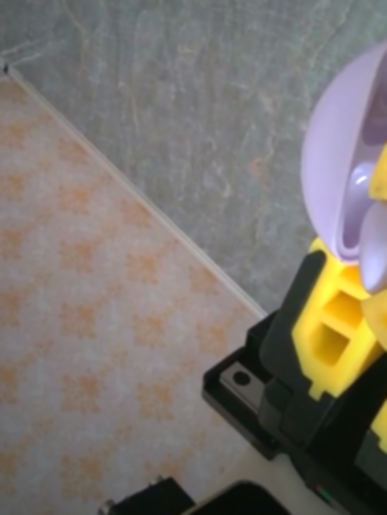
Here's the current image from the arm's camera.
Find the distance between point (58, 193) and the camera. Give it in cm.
approximately 77 cm

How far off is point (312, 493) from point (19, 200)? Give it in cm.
approximately 66 cm

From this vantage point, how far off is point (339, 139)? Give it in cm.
approximately 10 cm

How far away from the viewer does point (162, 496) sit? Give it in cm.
approximately 14 cm

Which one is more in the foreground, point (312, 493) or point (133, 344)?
point (312, 493)

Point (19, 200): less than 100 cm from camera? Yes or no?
yes

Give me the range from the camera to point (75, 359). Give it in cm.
approximately 66 cm

